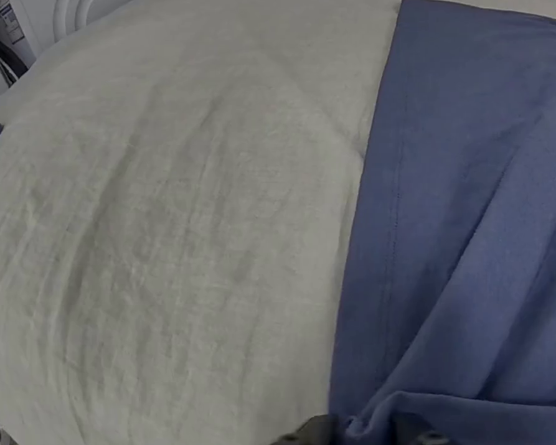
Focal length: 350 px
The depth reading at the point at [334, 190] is 178 mm.
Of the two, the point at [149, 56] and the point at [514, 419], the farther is the point at [149, 56].
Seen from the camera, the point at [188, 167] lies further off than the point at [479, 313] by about 85 mm.
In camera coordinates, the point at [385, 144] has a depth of 190 mm.
